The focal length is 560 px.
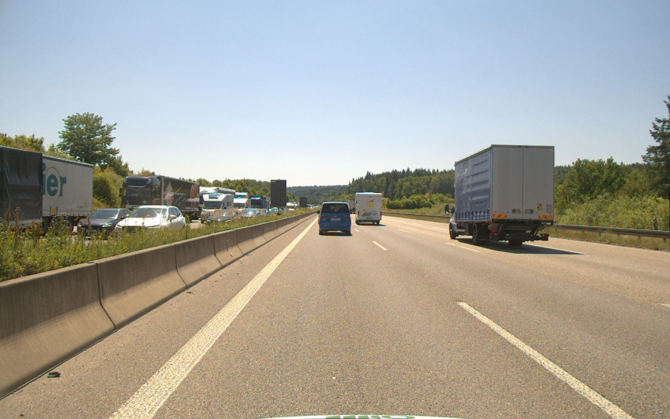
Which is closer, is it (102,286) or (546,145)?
(102,286)

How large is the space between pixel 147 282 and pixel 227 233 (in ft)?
23.6

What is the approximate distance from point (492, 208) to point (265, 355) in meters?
17.9

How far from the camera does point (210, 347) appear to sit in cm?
621

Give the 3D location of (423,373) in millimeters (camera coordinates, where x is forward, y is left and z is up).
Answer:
(5342, -787, -1507)

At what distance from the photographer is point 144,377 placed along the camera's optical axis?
5086mm

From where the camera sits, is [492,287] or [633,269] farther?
[633,269]

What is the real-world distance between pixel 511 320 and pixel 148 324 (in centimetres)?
492

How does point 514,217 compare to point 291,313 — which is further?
point 514,217

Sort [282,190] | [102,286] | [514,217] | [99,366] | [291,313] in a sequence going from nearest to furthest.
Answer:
[99,366]
[102,286]
[291,313]
[514,217]
[282,190]

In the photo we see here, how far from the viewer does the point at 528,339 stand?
6802 millimetres

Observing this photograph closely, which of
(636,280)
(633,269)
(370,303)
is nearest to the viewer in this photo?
(370,303)

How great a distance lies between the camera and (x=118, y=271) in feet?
24.3

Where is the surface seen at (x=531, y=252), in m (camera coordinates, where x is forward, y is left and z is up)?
(20.88, -7.09, -1.66)

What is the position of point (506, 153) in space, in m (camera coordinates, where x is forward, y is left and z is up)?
(21.48, -6.33, 1.93)

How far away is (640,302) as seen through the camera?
382 inches

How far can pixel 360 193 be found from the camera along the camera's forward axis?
173 ft

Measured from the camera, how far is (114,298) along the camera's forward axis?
23.7 ft

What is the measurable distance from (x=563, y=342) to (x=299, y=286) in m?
5.49

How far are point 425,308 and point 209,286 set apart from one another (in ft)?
14.3

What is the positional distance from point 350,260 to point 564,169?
9937 mm

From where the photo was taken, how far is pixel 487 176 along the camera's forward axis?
23294 mm

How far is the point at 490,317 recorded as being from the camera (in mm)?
8125
